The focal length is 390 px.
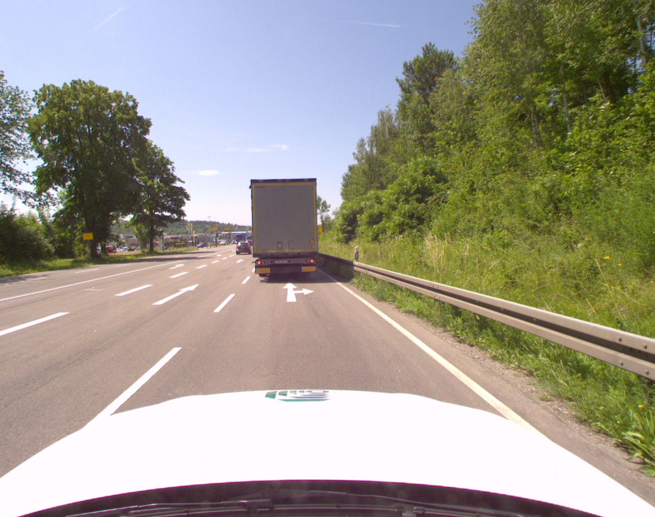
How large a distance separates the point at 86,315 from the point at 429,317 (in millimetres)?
7207

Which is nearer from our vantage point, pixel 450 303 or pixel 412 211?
pixel 450 303

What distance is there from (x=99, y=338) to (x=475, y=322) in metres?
6.01

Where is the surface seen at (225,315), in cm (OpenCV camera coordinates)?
(-223, 119, 830)

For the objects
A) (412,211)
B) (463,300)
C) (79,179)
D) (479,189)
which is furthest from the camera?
(79,179)

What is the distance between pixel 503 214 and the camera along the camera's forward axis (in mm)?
14369

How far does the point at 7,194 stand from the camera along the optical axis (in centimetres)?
2853

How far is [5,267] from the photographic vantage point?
25725 millimetres

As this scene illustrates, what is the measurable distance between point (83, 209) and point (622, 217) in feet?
132

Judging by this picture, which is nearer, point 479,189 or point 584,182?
point 584,182

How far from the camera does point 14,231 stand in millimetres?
28956

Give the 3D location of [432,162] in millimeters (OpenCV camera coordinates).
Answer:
(6365, -5941, 24939)

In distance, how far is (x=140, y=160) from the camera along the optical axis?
3978 centimetres

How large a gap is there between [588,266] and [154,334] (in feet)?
28.0

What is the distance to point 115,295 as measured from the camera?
1159 cm

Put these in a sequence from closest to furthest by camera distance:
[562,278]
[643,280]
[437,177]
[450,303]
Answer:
[450,303], [643,280], [562,278], [437,177]

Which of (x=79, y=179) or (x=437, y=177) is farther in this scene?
(x=79, y=179)

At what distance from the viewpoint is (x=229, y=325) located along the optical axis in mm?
7325

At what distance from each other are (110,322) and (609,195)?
458 inches

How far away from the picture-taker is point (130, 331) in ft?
22.0

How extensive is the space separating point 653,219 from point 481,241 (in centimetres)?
727

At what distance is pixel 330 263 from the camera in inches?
862

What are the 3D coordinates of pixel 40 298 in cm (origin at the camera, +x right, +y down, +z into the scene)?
(-863, 118, 1106)
